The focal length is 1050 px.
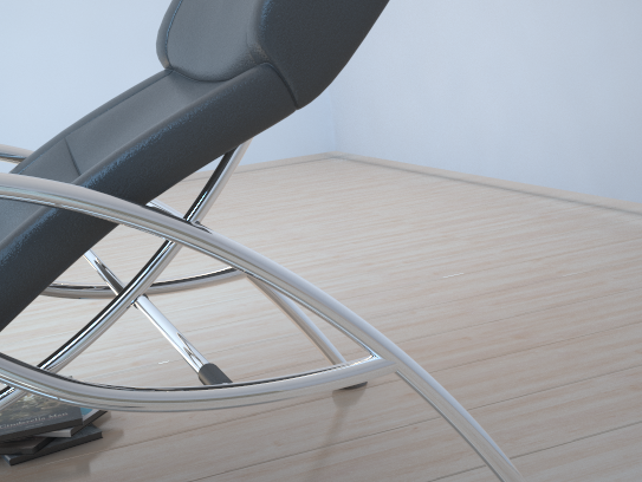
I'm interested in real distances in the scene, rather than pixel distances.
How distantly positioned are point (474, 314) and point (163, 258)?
1471 mm

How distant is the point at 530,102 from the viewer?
431 centimetres

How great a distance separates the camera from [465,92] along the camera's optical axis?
484cm

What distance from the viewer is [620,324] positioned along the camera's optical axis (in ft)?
8.25

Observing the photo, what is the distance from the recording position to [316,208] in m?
4.72

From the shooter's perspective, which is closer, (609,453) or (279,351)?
(609,453)

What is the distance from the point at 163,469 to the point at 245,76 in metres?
0.89

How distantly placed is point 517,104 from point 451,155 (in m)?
0.72

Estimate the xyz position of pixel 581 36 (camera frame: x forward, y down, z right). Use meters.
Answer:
(3.89, -0.77, 0.98)

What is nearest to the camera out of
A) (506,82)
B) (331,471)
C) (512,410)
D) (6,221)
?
(6,221)

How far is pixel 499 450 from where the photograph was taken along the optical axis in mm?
1562

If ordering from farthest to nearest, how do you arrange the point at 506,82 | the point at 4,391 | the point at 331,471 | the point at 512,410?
the point at 506,82
the point at 512,410
the point at 331,471
the point at 4,391

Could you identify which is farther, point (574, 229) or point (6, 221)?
point (574, 229)

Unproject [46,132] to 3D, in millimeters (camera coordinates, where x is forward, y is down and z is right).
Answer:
(5978, -619, -1567)

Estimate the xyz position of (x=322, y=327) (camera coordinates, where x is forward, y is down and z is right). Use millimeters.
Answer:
(2790, 227, 3)

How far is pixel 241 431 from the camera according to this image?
212 centimetres

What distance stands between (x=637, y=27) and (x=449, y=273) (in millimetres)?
1145

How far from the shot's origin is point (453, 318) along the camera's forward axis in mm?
2731

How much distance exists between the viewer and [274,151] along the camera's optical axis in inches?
254

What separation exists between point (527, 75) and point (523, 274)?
4.78 ft

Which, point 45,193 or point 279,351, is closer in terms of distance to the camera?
point 45,193

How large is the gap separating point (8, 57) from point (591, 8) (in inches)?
135

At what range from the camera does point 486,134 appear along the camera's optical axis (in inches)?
186
